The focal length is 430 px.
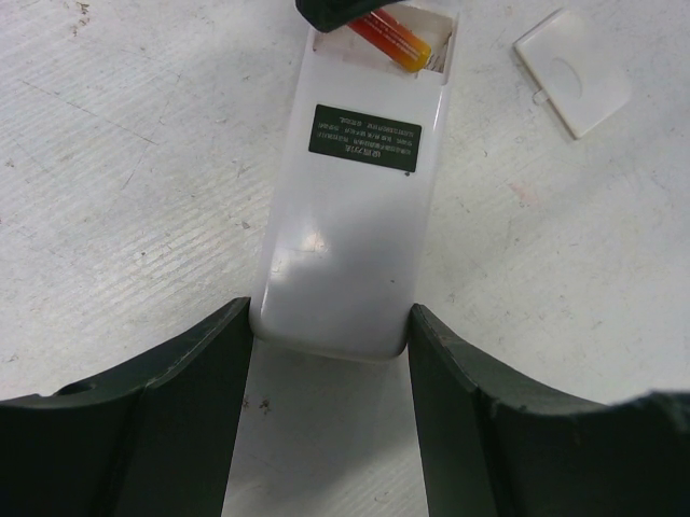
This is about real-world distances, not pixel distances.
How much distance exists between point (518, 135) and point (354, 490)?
6.12 inches

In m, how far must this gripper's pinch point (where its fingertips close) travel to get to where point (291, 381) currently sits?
0.030

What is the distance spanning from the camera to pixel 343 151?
0.461 ft

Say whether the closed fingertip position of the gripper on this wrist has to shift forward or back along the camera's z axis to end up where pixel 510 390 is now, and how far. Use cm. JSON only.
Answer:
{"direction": "back", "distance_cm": 7.4}

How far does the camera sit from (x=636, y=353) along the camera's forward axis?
182mm

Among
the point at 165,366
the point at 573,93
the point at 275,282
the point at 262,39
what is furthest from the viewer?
the point at 573,93

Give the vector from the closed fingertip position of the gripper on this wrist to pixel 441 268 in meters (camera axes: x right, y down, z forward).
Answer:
(0.044, -0.015, 0.018)

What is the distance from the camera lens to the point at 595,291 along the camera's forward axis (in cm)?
17.9

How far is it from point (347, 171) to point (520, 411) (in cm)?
10.1

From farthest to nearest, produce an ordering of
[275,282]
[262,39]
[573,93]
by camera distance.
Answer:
[573,93] > [262,39] > [275,282]

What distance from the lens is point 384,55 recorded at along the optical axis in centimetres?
14.5

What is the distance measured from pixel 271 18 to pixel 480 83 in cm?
8.6

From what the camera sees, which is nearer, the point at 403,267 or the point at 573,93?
the point at 403,267

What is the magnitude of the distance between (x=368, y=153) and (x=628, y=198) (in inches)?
4.88

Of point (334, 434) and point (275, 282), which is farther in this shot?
point (334, 434)

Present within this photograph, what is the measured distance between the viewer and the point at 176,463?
0.269 feet

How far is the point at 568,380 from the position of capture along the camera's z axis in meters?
0.176

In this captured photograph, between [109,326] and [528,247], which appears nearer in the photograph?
[109,326]

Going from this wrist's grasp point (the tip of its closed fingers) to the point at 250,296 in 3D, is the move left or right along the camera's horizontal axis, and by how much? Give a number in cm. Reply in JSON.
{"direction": "left", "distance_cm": 2.8}

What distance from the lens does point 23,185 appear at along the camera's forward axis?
14.1 centimetres

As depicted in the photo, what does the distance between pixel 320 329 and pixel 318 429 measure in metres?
0.045

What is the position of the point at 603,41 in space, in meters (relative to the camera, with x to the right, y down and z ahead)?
(0.113, -0.097, 0.182)

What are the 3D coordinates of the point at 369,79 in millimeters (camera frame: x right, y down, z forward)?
(9, -63, 143)

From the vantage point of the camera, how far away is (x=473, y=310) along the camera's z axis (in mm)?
169

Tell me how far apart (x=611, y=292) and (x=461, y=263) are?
0.231 ft

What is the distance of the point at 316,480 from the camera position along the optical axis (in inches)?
6.13

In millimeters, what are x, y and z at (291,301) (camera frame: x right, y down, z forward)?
(-16, 12, 137)
